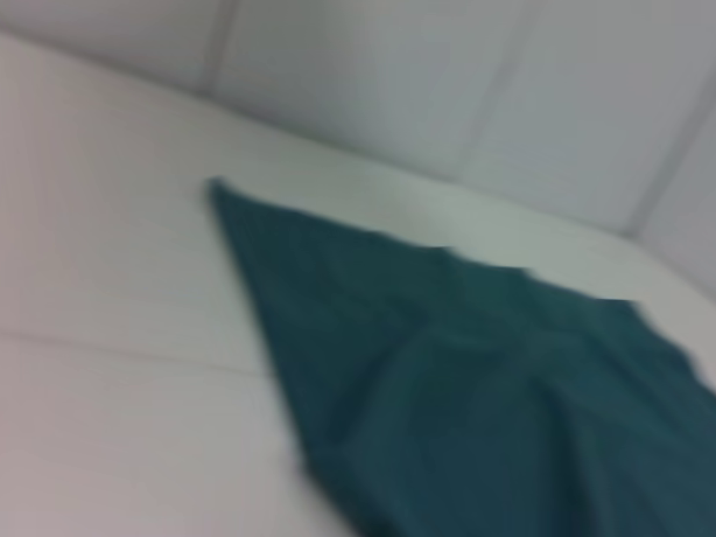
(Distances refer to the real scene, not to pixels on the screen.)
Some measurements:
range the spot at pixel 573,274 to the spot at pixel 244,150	45.2 cm
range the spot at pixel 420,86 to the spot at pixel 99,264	67.2 cm
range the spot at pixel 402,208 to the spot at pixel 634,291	36.0 cm
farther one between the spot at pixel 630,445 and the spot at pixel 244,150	The spot at pixel 244,150
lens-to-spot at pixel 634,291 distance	99.7 cm
